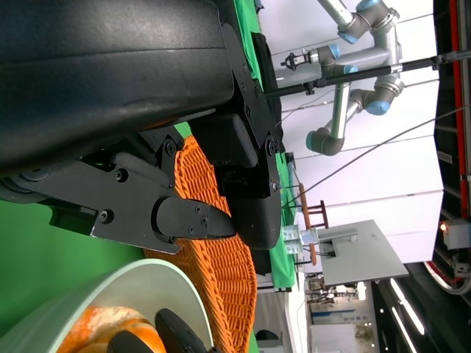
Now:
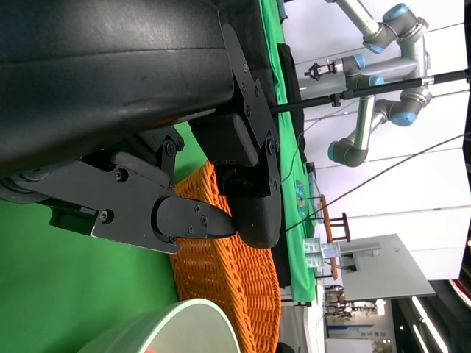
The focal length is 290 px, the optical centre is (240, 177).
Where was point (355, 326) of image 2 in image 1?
[338, 311]
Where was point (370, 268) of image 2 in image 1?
[348, 254]
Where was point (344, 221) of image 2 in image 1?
[322, 209]
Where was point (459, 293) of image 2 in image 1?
[433, 274]
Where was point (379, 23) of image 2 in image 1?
[352, 14]
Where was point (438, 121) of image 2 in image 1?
[411, 110]
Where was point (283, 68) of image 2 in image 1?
[258, 56]
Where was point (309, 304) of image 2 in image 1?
[289, 290]
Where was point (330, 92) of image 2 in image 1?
[304, 81]
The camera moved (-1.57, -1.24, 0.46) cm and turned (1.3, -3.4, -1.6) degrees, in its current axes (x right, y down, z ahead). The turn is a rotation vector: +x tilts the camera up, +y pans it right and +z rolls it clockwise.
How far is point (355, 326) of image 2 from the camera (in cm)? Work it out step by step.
In image 1: (338, 311)
Lens distortion: small
With the camera's turn undone = (338, 311) rotated by (-1.3, 3.4, 1.6) degrees = (355, 325)
Parallax in y = 325 - 326 = -1 px, too small to triangulate
Depth ≈ 463.8 cm
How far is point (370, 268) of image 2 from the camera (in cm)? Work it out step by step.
In image 1: (348, 254)
Lens distortion: small
With the camera's turn undone = (348, 254) rotated by (-1.3, 3.4, 1.6) degrees = (366, 266)
Parallax in x = 366 - 370 = -4 px, too small to triangulate
Depth ≈ 136.3 cm
